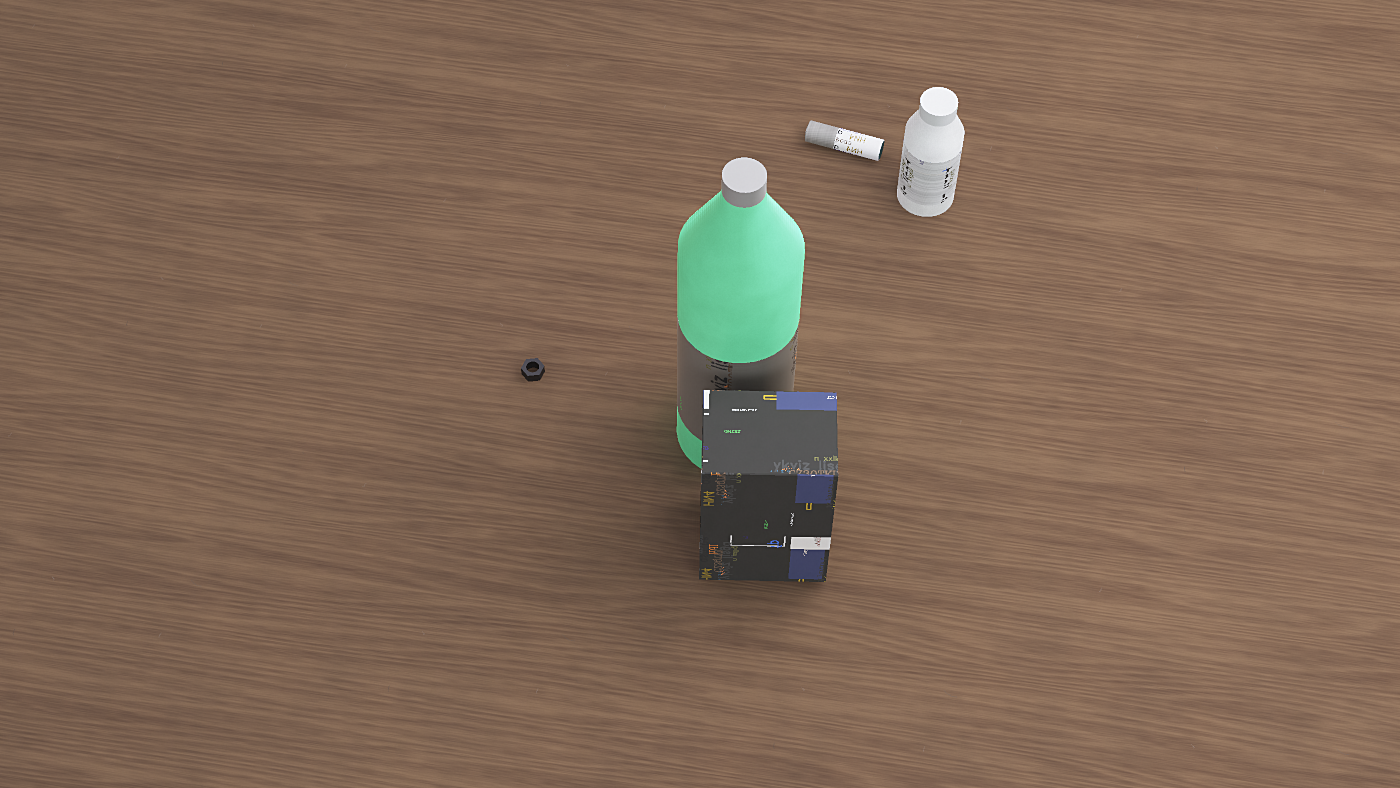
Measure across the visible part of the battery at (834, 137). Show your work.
Real span ~ 6.6 cm
Edge pixels: (806, 130), (882, 150)
Apparent span = sqrt((882 - 806)**2 + (150 - 130)**2) = 79 px
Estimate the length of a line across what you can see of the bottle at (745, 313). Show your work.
Real span ~ 8.6 cm
Edge pixels: (677, 312), (799, 314)
Apparent span = sqrt((799 - 677)**2 + (314 - 312)**2) = 122 px
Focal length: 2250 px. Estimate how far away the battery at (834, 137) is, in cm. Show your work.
Distance from the camera = focal length * real span / apparent span = 2250 * 6.6 / 79 = 188.0 cm
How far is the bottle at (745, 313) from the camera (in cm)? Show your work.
Distance from the camera = focal length * real span / apparent span = 2250 * 8.6 / 122 = 158.6 cm
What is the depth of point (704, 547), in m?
1.635
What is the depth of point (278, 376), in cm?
177.2
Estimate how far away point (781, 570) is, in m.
1.662
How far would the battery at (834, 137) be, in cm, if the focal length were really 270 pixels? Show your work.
Distance from the camera = focal length * real span / apparent span = 270 * 6.6 / 79 = 22.6 cm
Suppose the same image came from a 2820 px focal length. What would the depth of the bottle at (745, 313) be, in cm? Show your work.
Distance from the camera = focal length * real span / apparent span = 2820 * 8.6 / 122 = 198.8 cm
